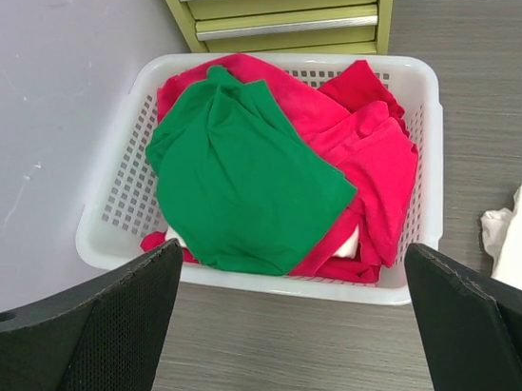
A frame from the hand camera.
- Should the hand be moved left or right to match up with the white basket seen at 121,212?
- left
